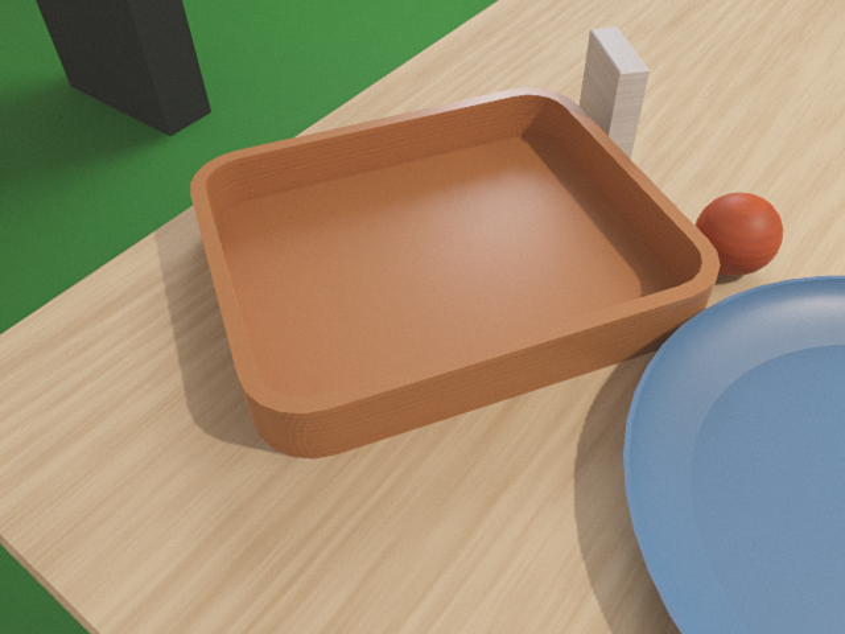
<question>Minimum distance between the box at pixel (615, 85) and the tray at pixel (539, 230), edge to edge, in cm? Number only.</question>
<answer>0.7</answer>
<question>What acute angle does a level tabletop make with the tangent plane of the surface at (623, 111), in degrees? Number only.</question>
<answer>90</answer>
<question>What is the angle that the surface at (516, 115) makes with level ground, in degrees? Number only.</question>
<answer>90</answer>
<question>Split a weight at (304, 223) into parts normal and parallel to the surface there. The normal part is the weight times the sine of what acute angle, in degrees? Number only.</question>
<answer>90</answer>
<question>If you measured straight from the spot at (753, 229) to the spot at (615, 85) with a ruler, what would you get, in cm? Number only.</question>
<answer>10.8</answer>
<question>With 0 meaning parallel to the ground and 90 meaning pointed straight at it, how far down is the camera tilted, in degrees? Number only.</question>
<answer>47</answer>
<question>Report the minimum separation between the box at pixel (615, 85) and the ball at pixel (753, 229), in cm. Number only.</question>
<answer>6.8</answer>
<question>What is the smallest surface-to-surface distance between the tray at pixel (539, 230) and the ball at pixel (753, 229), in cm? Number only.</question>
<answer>0.5</answer>
